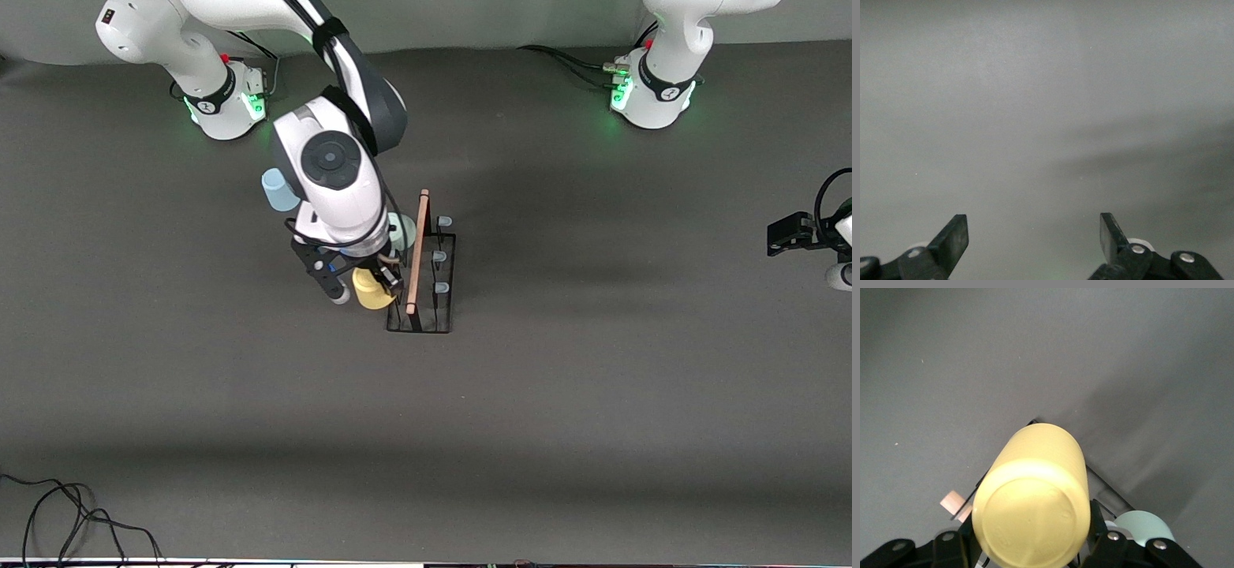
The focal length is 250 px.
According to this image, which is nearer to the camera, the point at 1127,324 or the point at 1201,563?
the point at 1127,324

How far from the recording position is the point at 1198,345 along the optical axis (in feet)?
1.080

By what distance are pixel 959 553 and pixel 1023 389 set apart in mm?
265

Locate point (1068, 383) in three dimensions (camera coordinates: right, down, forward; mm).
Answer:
(30, -61, 340)

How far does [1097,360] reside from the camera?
335 millimetres

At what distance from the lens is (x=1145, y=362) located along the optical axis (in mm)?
334

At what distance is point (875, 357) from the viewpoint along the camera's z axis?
0.341 metres

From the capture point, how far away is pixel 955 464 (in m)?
0.358

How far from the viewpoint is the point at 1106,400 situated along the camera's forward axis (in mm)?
341

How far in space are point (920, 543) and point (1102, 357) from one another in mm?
389

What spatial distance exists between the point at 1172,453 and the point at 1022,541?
0.987ft

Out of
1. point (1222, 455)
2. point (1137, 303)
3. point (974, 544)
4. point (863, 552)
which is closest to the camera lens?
point (974, 544)

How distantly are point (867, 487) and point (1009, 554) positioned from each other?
0.353 meters

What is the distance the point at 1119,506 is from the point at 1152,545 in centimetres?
27.1

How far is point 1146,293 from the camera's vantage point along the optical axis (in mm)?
322

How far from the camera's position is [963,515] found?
0.593ft

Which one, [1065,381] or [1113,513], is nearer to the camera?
[1065,381]

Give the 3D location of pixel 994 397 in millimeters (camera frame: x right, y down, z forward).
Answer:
(-74, -43, 345)

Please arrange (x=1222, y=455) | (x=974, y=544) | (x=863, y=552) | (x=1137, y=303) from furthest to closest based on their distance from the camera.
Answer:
(x=863, y=552), (x=1222, y=455), (x=1137, y=303), (x=974, y=544)

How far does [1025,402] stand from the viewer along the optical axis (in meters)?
0.345

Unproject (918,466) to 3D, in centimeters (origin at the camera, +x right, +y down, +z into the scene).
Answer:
(-19.0, 5.7, 36.0)

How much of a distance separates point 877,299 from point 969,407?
18.9cm
